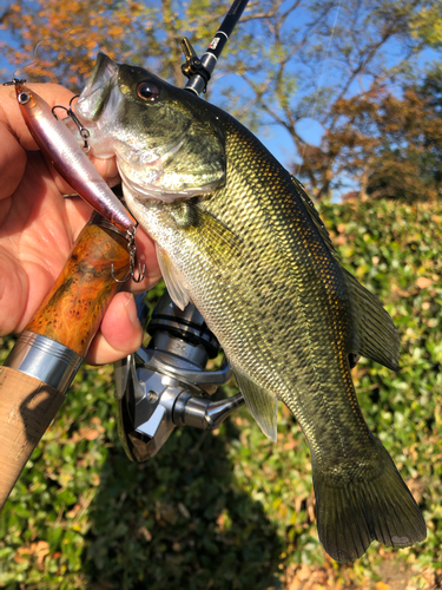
- From end to end, how long is the pencil bait lure at (73, 163)? Use a full sentence.
- The estimated length of the pencil bait lure at (73, 163) is 8.5 centimetres.
- Depth-wise, which is further back, the pencil bait lure at (73, 163) or the fish dorsal fin at (371, 326)? Use a full sentence.
- Measured from the camera, the farther of the pencil bait lure at (73, 163) and the fish dorsal fin at (371, 326) is the fish dorsal fin.
- How wide does the hand have to open to take the pencil bait lure at (73, 163)? Use a full sentence.
- To fit around the pencil bait lure at (73, 163), the fingers should spread 1.2 centimetres.
- For a two-finger grasp, how wide is the fish tail fin at (365, 512)? Use a full sentence.
- Side to side, the width of the fish tail fin at (365, 512) is about 4.8 centimetres.
- Please report the distance between the lens and the fish tail fin at (365, 512). Use a full sentence.
- The photo places the fish tail fin at (365, 512) at a depth of 21.6 centimetres.
